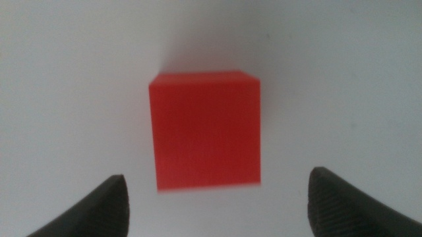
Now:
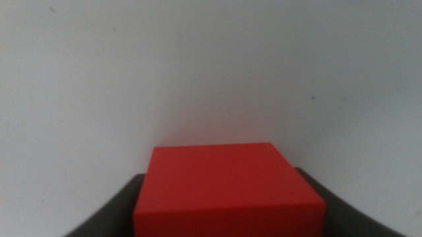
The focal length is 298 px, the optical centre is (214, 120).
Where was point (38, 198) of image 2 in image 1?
[80, 118]
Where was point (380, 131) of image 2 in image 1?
[320, 68]
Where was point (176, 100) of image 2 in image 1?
[173, 47]
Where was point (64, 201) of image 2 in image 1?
[98, 120]
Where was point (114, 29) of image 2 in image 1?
out of view
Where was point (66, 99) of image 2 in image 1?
[99, 47]
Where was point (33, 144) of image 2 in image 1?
[76, 79]
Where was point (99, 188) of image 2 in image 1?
[122, 111]
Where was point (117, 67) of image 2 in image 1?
[132, 24]
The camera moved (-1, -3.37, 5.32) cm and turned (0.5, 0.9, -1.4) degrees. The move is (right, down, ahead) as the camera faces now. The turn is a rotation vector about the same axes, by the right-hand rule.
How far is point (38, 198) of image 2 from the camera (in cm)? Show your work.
In image 1: (80, 118)
Lens distortion: small
Corrected for the turn = (80, 118) rotated by (-0.5, -0.9, 1.4) degrees = (74, 117)
Disparity in y = 117 - 198 = -81 px
Pixels from centre = 117 - 120 = -3 px
Depth = (focal length · move down - pixels from centre · move ahead) / disparity = (298 · (-3.37) - (-3) · 5.32) / (-81) = (-1004.26 - (-15.96)) / (-81) = -988.3 / (-81) = 12.2 cm
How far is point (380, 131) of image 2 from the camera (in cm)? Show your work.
In image 1: (320, 68)
Lens distortion: small
Corrected for the turn = (320, 68) rotated by (-0.5, -0.9, 1.4) degrees = (316, 73)
Disparity in x = 316 - 380 = -64 px
Pixels from centre = 316 - 214 = 102 px
Depth = (focal length · move right - pixels from centre · move ahead) / disparity = (298 · (-1) - 102 · 5.32) / (-64) = (-298 - 542.64) / (-64) = -840.64 / (-64) = 13.1 cm
